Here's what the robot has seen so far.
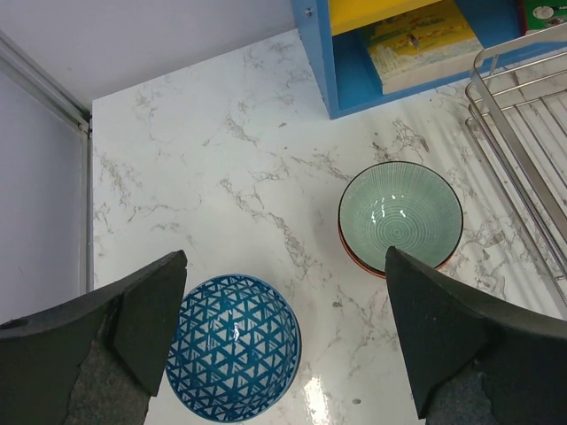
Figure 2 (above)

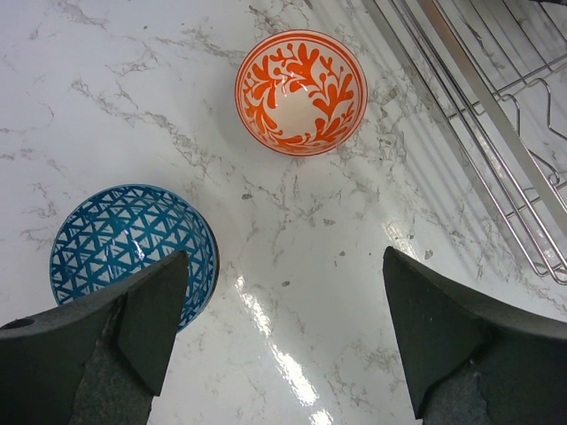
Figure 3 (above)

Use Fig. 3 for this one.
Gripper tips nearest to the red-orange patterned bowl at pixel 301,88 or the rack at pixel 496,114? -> rack
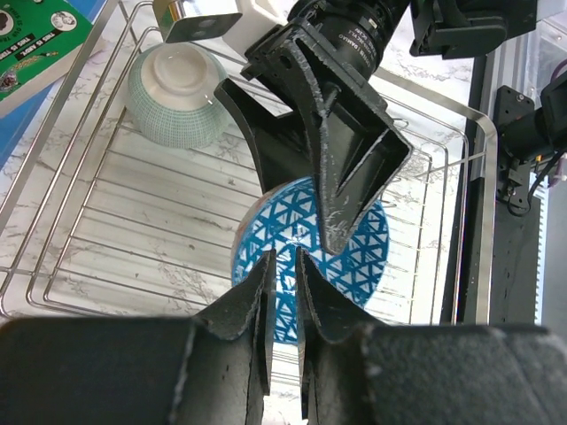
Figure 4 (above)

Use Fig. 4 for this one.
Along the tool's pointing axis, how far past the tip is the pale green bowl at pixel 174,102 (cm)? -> 20.2
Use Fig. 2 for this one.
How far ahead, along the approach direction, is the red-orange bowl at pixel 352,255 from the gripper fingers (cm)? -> 9.8
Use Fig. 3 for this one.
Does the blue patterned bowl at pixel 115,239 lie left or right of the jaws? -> left
